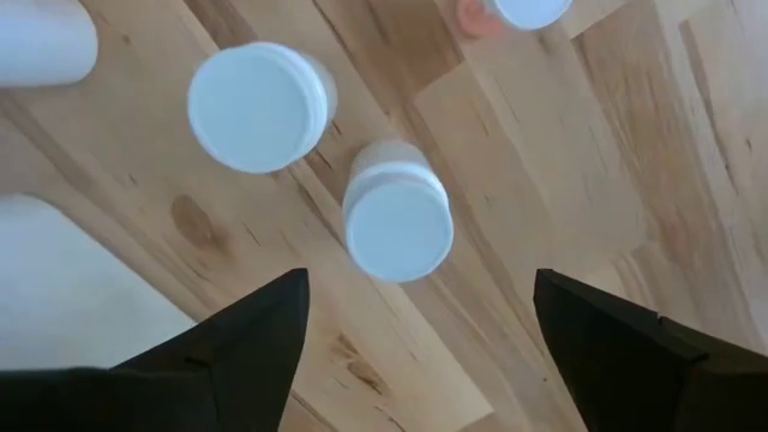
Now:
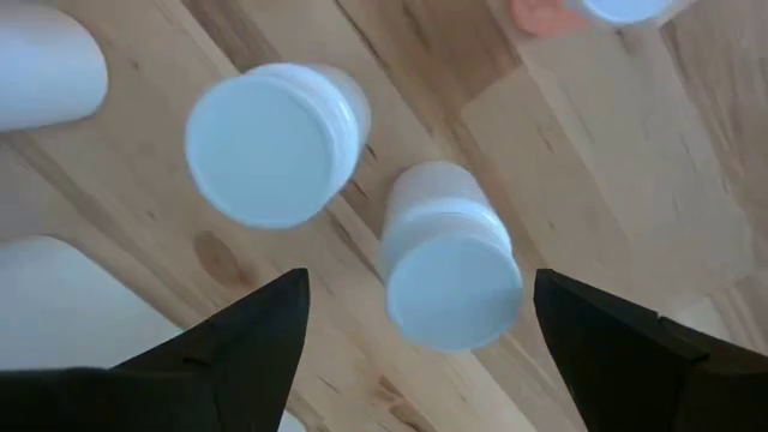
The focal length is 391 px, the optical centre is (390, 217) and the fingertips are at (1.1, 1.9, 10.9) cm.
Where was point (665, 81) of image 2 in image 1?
[577, 82]
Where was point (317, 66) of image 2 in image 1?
[293, 50]
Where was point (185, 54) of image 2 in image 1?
[173, 32]
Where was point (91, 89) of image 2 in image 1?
[83, 57]
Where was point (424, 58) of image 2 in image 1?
[384, 50]
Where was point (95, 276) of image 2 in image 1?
[74, 235]
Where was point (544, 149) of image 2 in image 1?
[482, 133]
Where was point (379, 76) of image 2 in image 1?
[345, 63]
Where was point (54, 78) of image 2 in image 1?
[54, 43]
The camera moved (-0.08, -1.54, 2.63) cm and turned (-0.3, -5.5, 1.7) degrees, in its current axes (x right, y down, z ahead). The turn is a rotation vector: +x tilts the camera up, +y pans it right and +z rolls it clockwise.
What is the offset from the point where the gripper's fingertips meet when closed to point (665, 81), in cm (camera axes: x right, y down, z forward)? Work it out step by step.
Match in image 1: (577, 82)
Lens distortion: small
Without the rotation = (577, 82) rotated by (0.3, 5.5, -1.7) degrees = (621, 66)
Disparity in x = 621 - 665 = -44 px
Pixels from centre = 621 - 390 = 231 px
Depth = (focal length * move right - pixels from centre * move ahead) / disparity = (391 * (-0.08) - 231 * 2.63) / (-44) = (-31.28 - 607.53) / (-44) = -638.81 / (-44) = 14.5 cm
Right of the camera ≈ 10.4 cm
Down from the camera ≈ -5.1 cm
Offset = (right, down, depth) - fingertips = (10.4, -5.1, 14.5) - (1.1, 1.9, 10.9) = (9.3, -7.0, 3.6) cm
Between the fingers? no
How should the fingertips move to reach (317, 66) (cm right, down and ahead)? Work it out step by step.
Match in image 1: (293, 50)
Lens distortion: small, but the shift is too small to rely on once the turn is undone
Depth ≈ 13.3 cm
Right of the camera = (x - centre x) * depth / focal length = (317 - 390) * 13.3 / 391 = -2.5 cm
Down from the camera = (y - centre y) * depth / focal length = (66 - 217) * 13.3 / 391 = -5.1 cm
Offset = (right, down, depth) - fingertips = (-2.5, -5.1, 13.3) - (1.1, 1.9, 10.9) = (-3.6, -7.0, 2.4) cm
Between the fingers? no
